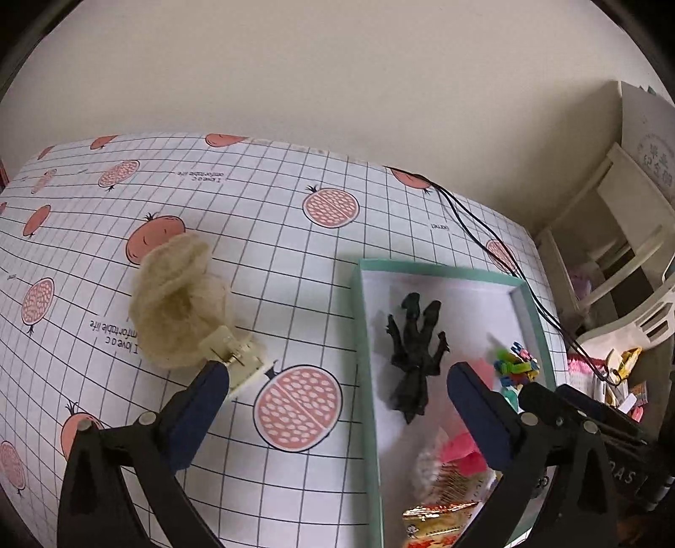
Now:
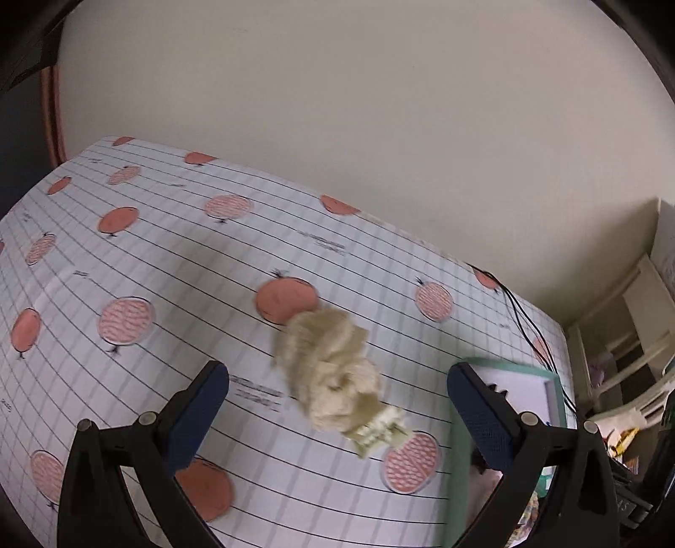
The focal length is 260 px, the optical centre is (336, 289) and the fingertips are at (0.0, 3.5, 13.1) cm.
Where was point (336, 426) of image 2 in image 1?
[179, 361]
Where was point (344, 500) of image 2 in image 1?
[213, 456]
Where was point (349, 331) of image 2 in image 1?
[189, 249]
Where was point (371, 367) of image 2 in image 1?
[216, 286]
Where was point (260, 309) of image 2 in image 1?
[129, 255]
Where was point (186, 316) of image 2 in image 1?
[75, 281]
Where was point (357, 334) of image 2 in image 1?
[196, 250]
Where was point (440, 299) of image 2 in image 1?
[339, 203]
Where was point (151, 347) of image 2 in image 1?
[52, 317]
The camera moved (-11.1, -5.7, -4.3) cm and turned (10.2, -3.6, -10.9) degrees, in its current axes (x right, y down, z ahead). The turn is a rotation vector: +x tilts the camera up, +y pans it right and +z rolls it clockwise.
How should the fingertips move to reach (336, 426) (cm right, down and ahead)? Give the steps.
Match in image 1: (179, 361)
Lens distortion: too large to triangulate
Depth ≈ 19.3 cm
Right of the camera ≈ 0.0 cm
Down from the camera ≈ 11.3 cm
From the fingertips = (right, down, depth) - fingertips = (0.0, 11.3, 19.3) - (0.0, 3.5, 13.1) = (0.0, 7.8, 6.2) cm
Between the fingers? no
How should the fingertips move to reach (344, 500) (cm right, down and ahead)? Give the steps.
Match in image 1: (213, 456)
Lens distortion: too large to triangulate
Depth ≈ 16.9 cm
Right of the camera ≈ 0.7 cm
Down from the camera ≈ 18.2 cm
From the fingertips = (right, down, depth) - fingertips = (0.7, 18.2, 16.9) - (0.0, 3.5, 13.1) = (0.7, 14.7, 3.8) cm
Between the fingers? no
